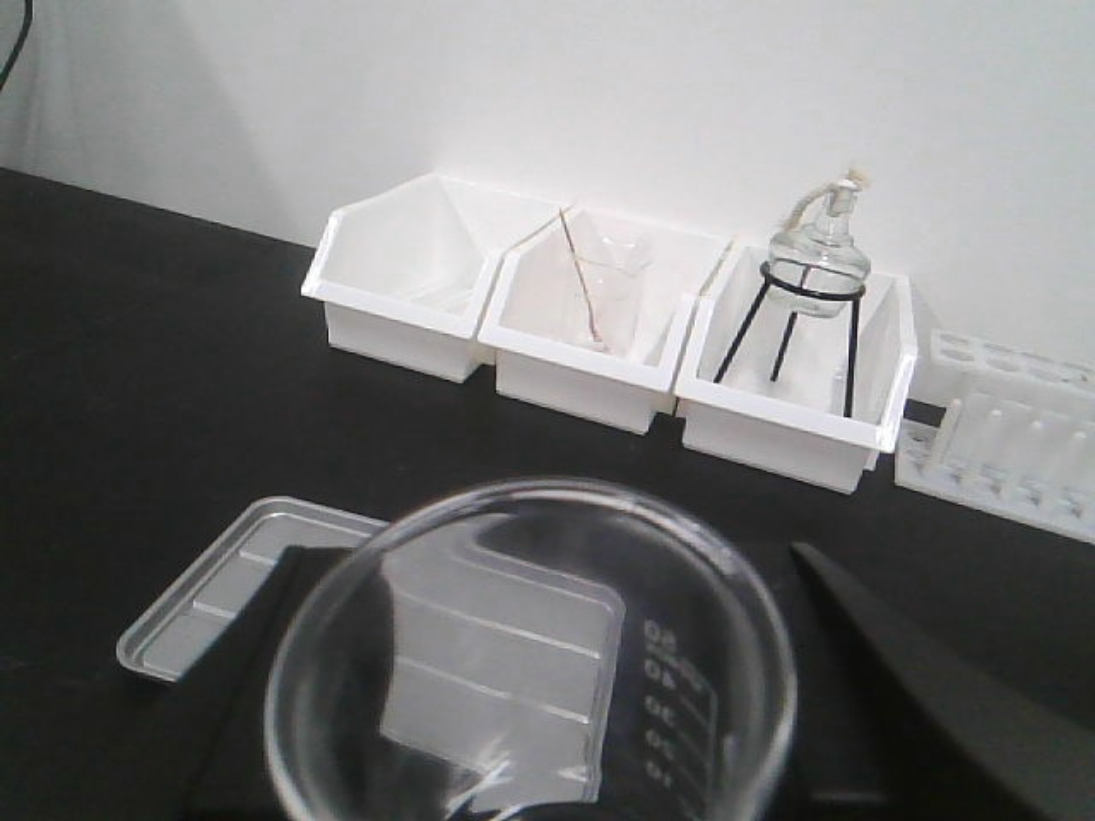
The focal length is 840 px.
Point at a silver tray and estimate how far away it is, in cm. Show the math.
Location: (199, 606)
Edge pixels: (118, 661), (329, 508)
Apparent size = sqrt((329 - 118)^2 + (661 - 508)^2) = 261 px
Actual size: about 14.5 cm
Distance from the camera = focal length * actual size / apparent size = 840 * 14.5 / 261 = 46.7 cm
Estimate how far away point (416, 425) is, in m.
0.639
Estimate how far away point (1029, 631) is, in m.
0.522
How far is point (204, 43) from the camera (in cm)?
90.2
